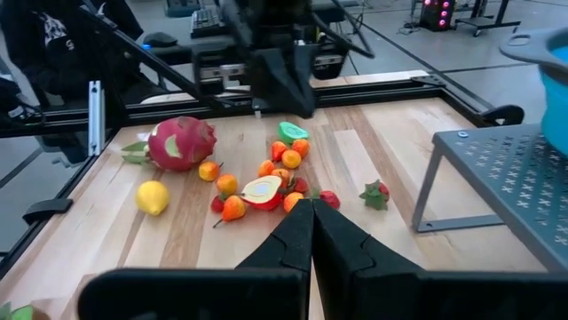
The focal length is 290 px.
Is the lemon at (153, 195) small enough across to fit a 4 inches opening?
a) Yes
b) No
a) Yes

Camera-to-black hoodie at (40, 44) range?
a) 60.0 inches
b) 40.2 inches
b) 40.2 inches

